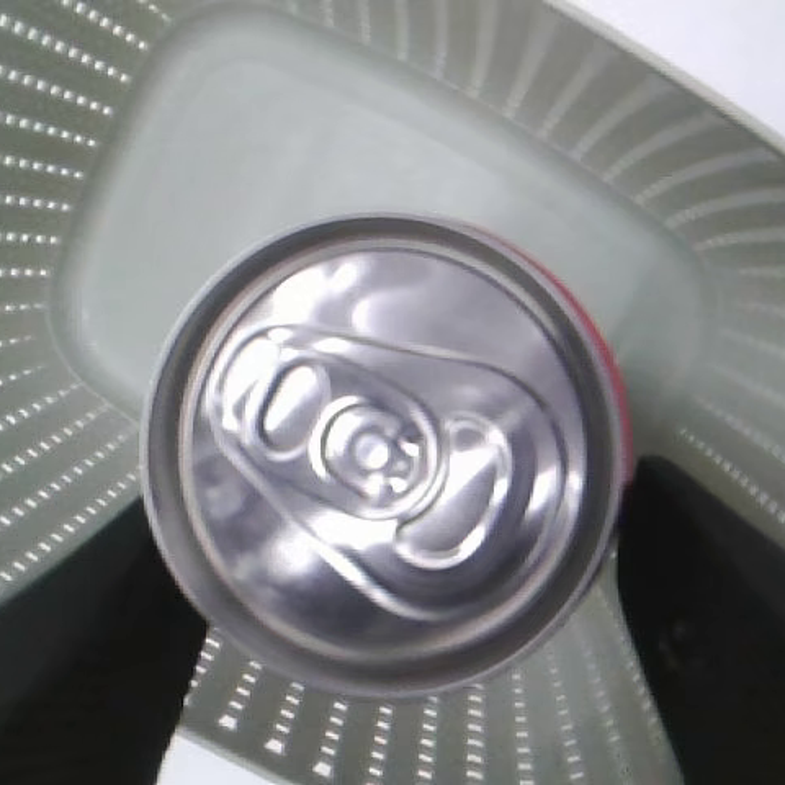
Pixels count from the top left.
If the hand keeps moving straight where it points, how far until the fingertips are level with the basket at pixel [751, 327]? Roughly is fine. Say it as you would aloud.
eighty-four millimetres

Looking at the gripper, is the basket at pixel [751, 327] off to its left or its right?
right

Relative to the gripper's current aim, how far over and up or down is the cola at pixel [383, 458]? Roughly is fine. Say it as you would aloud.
five millimetres to the left / twenty-three millimetres up

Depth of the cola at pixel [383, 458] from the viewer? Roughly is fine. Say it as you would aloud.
ninety-five millimetres

